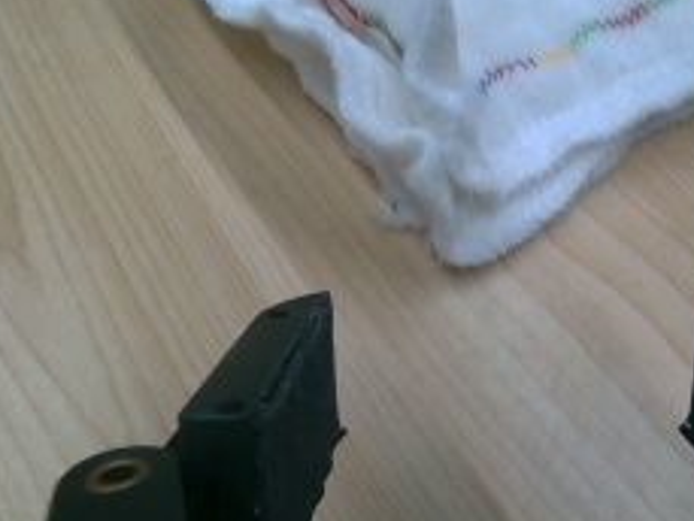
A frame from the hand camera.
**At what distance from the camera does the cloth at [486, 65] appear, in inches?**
Looks like 6.6in.

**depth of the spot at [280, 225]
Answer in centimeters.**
About 16.1cm.

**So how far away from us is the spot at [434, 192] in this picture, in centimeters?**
15.1cm, roughly.

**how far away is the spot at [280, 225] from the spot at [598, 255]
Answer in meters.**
Roughly 0.080m in a straight line.

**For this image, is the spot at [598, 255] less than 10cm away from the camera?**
no

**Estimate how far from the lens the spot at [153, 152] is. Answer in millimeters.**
The spot at [153, 152] sits about 168mm away.

